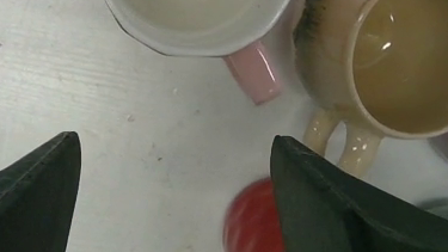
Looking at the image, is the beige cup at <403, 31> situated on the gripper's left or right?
My answer: right.
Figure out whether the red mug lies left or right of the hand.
I'd say right.
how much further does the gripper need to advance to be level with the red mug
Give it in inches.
I'd say 0.8 in.
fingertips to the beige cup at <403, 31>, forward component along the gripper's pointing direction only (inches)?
About 5.1 in, forward only.
